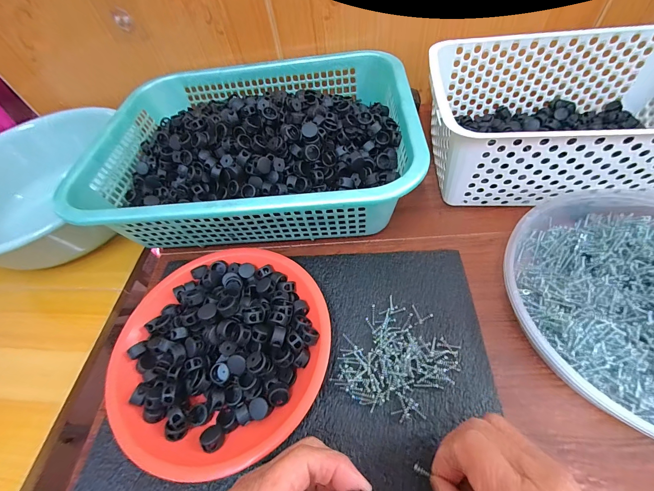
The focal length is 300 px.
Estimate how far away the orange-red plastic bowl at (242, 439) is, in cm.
26.6
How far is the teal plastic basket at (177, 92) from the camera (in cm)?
37.6
